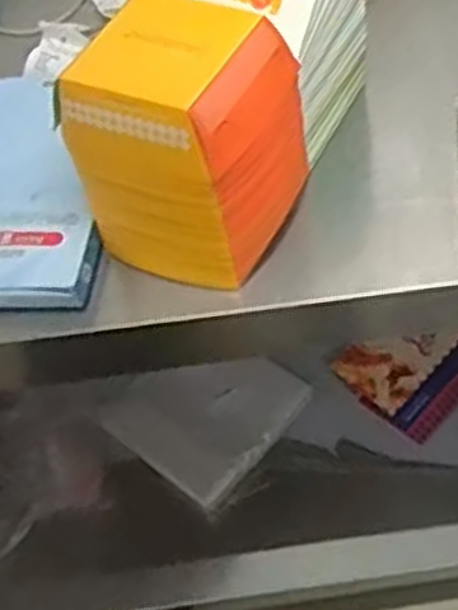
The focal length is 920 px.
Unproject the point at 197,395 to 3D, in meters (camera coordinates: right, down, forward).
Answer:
(-0.038, 0.116, 1.250)

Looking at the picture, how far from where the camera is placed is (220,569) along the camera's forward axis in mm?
1173

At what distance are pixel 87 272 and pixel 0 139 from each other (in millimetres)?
151

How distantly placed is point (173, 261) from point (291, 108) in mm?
145

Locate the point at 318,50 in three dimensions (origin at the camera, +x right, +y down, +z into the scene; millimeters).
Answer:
(60, -172, 604)

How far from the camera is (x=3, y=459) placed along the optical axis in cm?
122.8

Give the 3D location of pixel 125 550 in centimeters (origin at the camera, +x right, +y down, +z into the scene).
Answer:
(-12.1, 29.3, 118.9)

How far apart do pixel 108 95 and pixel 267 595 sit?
781 mm

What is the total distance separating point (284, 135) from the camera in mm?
570

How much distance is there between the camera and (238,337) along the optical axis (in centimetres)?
61.7

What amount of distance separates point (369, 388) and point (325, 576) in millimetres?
237

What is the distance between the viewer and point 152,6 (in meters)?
0.56

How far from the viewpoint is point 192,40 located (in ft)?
1.78

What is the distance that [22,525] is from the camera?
1151 mm

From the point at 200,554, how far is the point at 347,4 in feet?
2.51

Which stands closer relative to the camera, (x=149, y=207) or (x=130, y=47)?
(x=130, y=47)

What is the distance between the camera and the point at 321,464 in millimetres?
1207

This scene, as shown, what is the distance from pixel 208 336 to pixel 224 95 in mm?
165

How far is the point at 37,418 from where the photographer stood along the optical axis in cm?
124.1
